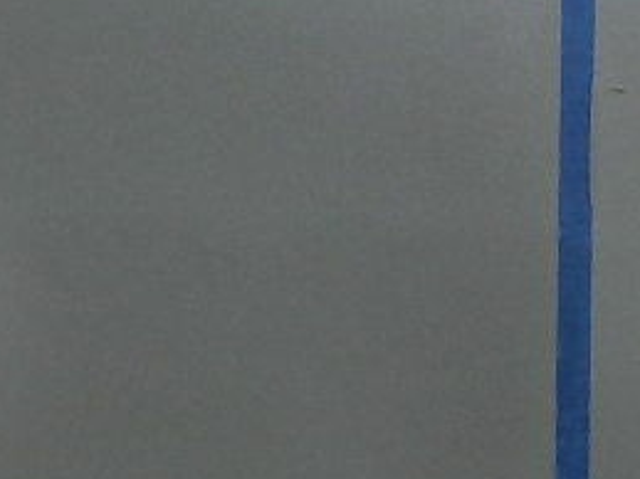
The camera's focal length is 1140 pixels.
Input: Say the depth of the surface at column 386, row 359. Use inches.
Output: 12.8
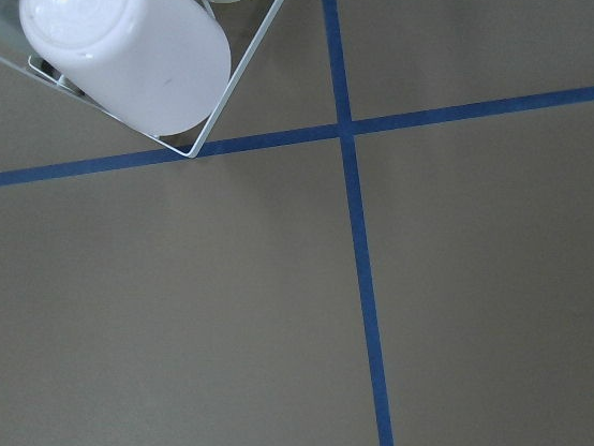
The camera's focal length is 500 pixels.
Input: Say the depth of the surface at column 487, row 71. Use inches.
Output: 13.7
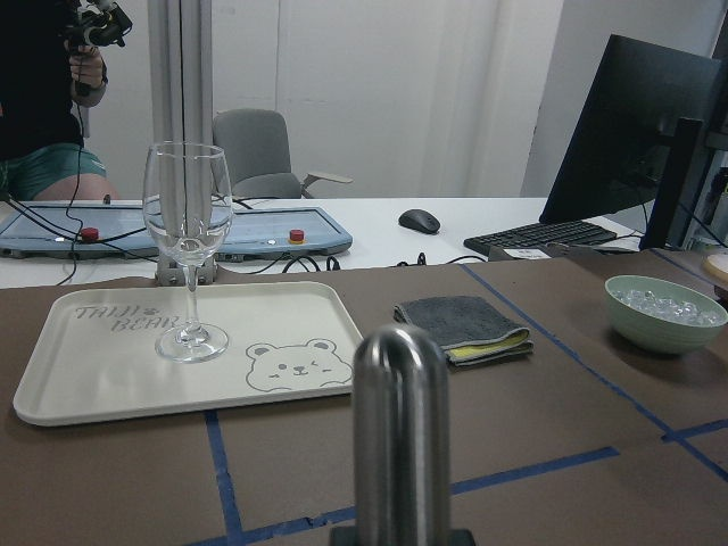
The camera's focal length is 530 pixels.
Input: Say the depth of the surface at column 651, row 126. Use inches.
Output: 40.0
